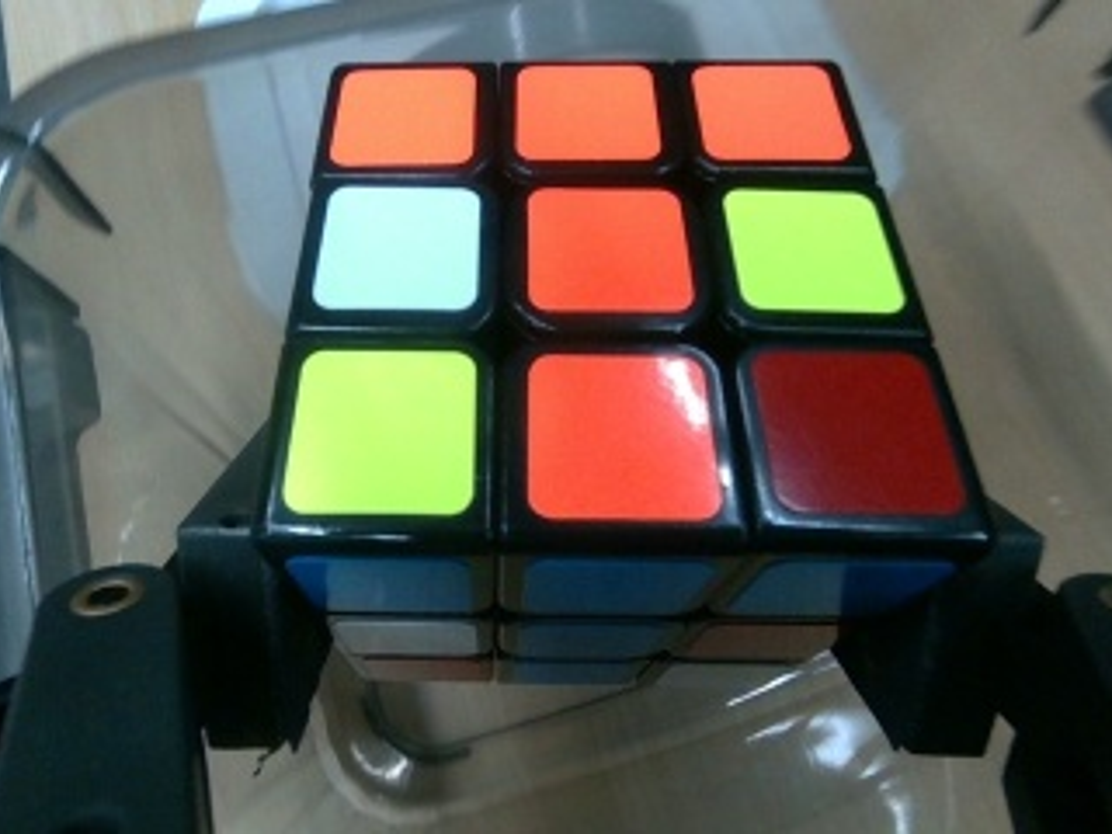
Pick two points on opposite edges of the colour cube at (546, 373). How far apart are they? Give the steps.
Real size ≈ 5.0 cm
Opposite edges: (279, 373), (943, 373)
Size in pixels = 943 − 279 = 664 px
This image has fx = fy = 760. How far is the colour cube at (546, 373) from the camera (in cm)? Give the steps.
Depth = focal length × real size ÷ size in pixels = 760 × 5.0 ÷ 664 = 5.7 cm
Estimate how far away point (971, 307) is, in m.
0.268
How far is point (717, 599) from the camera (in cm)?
6.2
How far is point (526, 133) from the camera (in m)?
0.066
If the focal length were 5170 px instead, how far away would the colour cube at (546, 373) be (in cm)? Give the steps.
Depth = focal length × real size ÷ size in pixels = 5170 × 5.0 ÷ 664 = 38.9 cm
